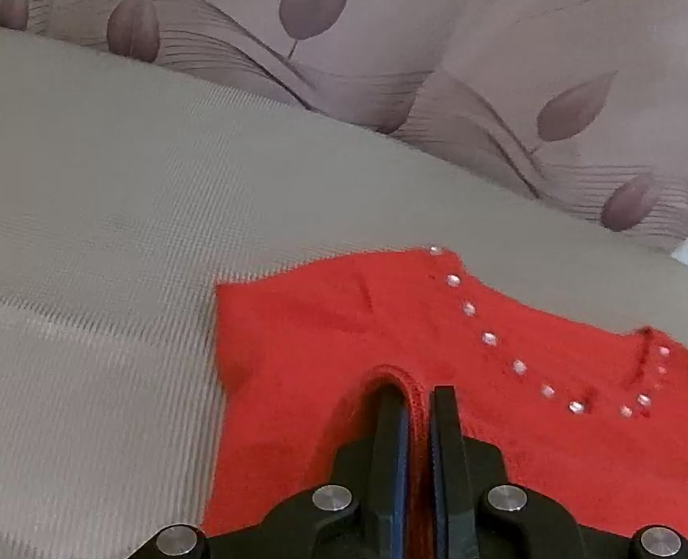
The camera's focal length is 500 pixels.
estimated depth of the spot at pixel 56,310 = 22.0 cm
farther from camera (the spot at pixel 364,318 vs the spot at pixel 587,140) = The spot at pixel 587,140
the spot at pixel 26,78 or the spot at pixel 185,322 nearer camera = The spot at pixel 185,322
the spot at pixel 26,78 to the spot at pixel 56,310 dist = 24.0 cm
